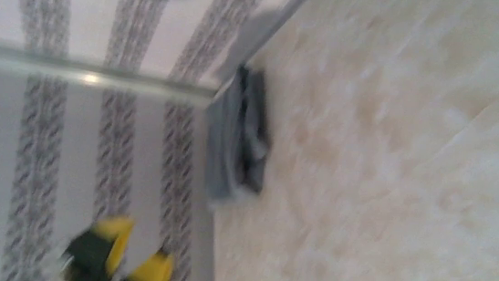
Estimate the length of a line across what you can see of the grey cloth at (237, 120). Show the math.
Actual size ≈ 21.7 cm
Edges: (237, 70), (237, 197)
Apparent size = 197 - 70 = 127 px
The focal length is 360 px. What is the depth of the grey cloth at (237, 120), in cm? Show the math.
Depth = focal length * actual size / apparent size = 360 * 21.7 / 127 = 61.5 cm
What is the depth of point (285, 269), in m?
0.53
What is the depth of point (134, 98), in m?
0.81
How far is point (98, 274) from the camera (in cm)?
37.8
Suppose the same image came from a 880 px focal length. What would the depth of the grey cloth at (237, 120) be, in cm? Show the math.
Depth = focal length * actual size / apparent size = 880 * 21.7 / 127 = 150.4 cm
